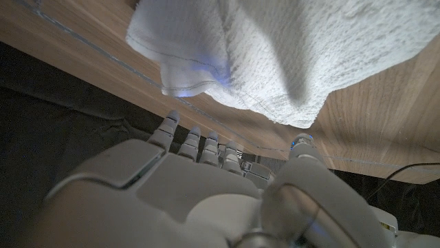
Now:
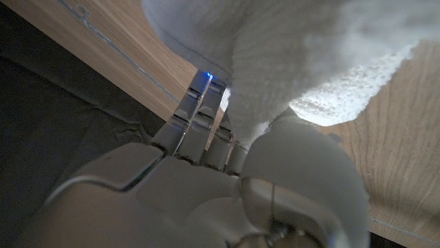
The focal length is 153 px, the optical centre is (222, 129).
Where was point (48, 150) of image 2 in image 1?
[43, 119]
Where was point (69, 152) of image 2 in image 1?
[65, 118]
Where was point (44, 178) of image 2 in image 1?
[50, 145]
